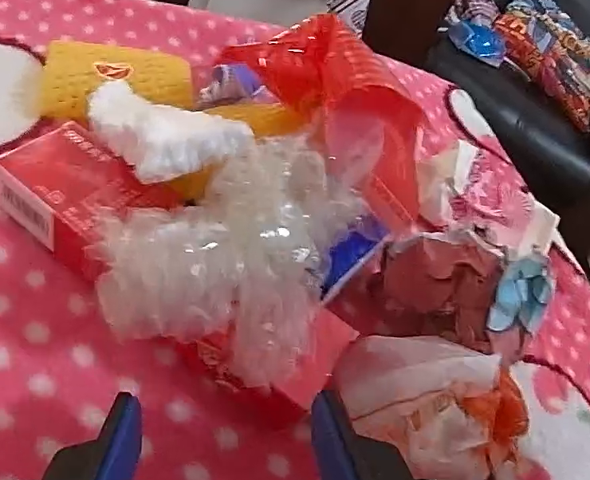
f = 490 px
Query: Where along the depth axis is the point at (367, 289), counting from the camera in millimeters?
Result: 210
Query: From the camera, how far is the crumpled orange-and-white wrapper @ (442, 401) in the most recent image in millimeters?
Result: 140
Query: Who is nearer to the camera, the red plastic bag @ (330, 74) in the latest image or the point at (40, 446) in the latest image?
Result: point at (40, 446) in the latest image
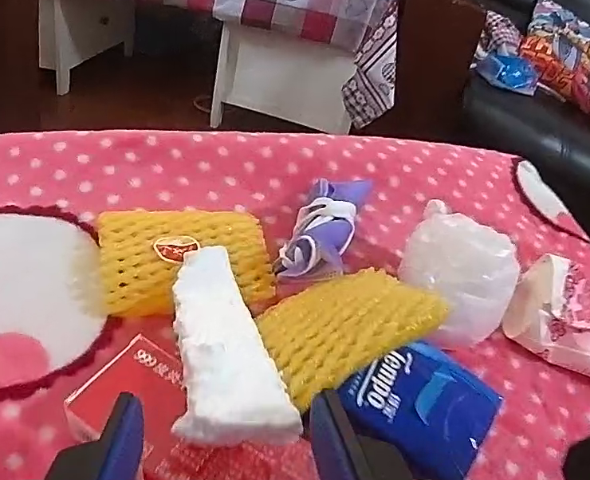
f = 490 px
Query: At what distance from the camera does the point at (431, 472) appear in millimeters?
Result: 153
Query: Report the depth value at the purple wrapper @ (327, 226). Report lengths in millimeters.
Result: 231
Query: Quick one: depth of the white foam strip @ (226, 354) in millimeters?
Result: 139
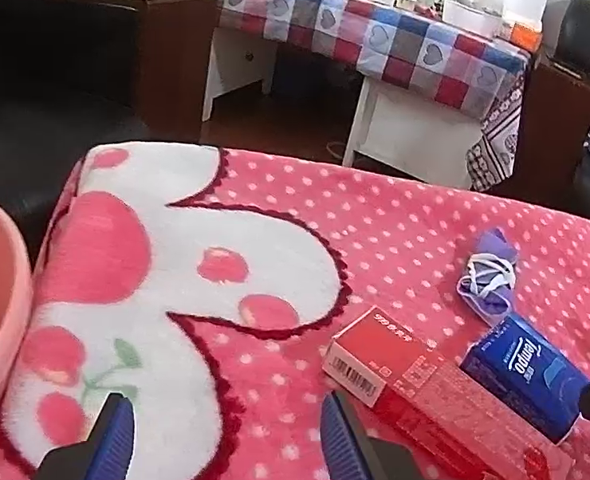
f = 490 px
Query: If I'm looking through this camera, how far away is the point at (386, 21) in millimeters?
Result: 1181
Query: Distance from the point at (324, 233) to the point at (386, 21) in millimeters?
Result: 1038
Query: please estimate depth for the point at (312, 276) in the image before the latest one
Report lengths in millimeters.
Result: 220
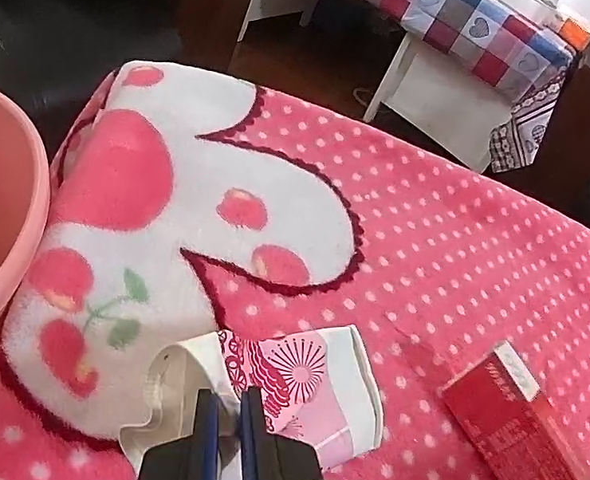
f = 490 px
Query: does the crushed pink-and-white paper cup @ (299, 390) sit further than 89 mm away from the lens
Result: yes
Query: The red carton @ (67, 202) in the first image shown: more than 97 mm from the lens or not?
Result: yes
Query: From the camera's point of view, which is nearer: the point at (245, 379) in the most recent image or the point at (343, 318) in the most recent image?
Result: point at (245, 379) in the most recent image
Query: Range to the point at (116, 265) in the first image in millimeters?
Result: 123
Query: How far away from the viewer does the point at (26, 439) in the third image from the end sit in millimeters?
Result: 145
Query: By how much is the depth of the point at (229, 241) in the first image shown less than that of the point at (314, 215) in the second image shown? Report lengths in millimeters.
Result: 118
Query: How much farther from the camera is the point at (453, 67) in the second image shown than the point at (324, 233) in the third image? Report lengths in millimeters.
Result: 673
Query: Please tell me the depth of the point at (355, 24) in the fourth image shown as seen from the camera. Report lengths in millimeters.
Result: 1864
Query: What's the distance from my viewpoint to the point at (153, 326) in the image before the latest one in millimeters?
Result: 241
